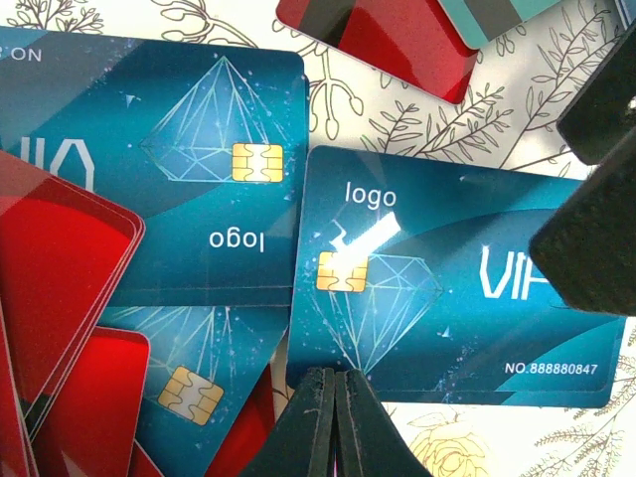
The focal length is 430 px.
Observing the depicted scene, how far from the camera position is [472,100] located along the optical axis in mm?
115

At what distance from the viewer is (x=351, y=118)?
107 millimetres

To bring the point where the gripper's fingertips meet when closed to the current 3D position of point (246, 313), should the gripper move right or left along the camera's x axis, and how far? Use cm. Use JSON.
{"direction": "left", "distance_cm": 1.9}

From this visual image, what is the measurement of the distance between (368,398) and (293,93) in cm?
6.6

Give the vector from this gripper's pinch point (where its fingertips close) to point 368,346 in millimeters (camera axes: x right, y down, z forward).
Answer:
(7, -10, 1)

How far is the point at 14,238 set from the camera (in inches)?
3.18

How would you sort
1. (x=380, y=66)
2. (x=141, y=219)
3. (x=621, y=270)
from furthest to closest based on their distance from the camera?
(x=380, y=66), (x=141, y=219), (x=621, y=270)

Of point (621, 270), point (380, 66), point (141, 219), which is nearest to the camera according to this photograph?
point (621, 270)

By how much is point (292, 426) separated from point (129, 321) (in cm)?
4.1

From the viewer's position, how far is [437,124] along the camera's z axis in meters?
0.112

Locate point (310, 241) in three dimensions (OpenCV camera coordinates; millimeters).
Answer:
(-2, 1, 92)

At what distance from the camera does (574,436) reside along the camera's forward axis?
0.111 metres

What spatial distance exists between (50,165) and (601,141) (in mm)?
125

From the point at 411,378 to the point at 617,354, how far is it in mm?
57

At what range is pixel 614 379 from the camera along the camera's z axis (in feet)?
0.377

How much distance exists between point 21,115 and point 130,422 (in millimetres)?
64

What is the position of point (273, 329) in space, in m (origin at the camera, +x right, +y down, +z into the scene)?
(-0.009, 0.020, 0.093)

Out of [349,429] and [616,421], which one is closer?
[349,429]

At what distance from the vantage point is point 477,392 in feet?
0.340

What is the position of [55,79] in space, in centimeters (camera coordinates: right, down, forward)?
(-5.4, -3.2, 8.8)

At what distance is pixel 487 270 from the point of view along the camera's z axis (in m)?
0.100

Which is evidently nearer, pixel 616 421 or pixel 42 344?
pixel 42 344

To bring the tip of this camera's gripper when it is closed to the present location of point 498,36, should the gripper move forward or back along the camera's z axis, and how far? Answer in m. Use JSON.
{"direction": "forward", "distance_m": 0.020}

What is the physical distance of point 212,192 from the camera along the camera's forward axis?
0.303 feet

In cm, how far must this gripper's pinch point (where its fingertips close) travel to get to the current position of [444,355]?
2.7

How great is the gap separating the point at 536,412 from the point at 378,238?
0.211ft
